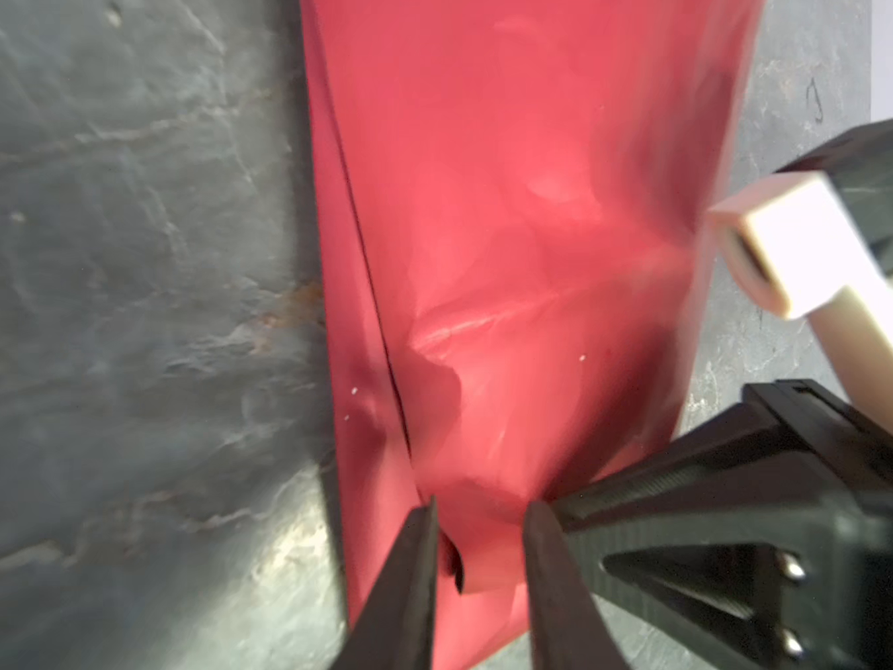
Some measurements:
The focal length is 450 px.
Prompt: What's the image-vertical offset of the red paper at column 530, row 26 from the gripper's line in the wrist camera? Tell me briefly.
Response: Jog 9.0 cm up.

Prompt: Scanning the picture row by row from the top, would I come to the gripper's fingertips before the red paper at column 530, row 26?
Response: No.

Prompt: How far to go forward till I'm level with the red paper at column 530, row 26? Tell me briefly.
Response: 7.2 cm ahead.

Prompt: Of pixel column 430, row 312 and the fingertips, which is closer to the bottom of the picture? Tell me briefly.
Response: The fingertips are nearer the bottom of the picture than pixel column 430, row 312.

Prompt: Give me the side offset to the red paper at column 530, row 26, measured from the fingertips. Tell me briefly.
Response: That's 1.8 cm to the right.

